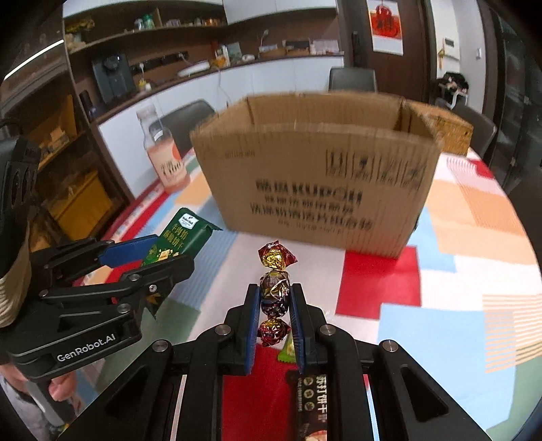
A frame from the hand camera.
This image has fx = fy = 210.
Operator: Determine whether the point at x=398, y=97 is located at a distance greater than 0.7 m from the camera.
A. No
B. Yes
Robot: B.
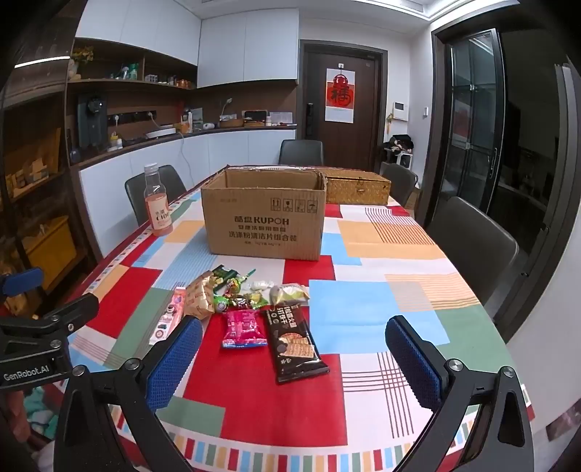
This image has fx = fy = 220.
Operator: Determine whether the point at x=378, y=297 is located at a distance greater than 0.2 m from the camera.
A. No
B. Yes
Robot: B.
